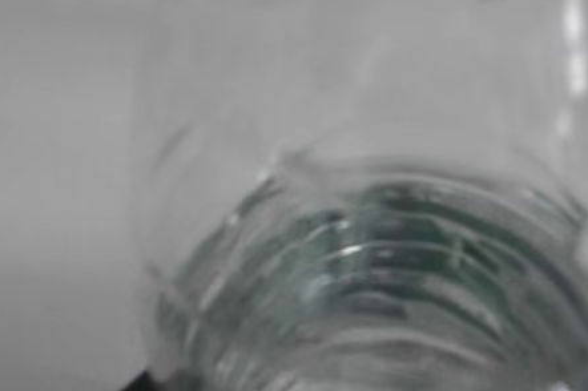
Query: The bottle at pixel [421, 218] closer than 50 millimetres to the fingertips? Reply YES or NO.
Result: NO
